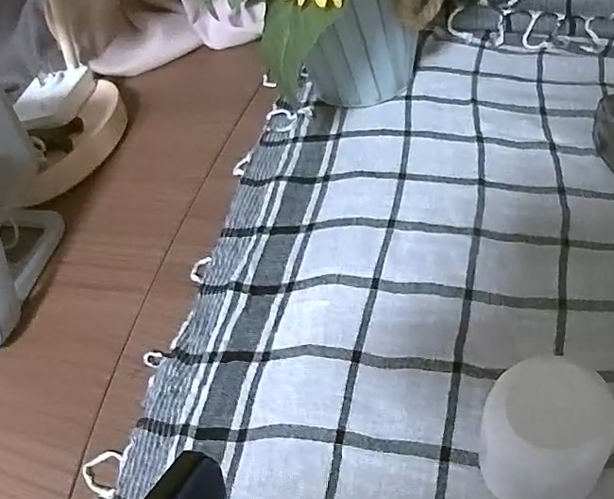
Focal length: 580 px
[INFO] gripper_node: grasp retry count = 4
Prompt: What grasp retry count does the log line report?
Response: 4 retries

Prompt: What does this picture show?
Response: A black and white checked cloth with looped edging lies on a brown wooden surface, with a white cup-like object and a potted yellow flower on it.

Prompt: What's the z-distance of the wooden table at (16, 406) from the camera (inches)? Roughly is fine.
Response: About 15 inches.

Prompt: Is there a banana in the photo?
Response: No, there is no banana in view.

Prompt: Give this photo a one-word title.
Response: Tabletop

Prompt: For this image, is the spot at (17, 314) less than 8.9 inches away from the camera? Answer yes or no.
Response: No.

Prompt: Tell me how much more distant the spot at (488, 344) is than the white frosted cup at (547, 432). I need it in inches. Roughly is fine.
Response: About 4 inches.

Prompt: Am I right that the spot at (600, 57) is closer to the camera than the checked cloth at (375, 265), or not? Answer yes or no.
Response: No.

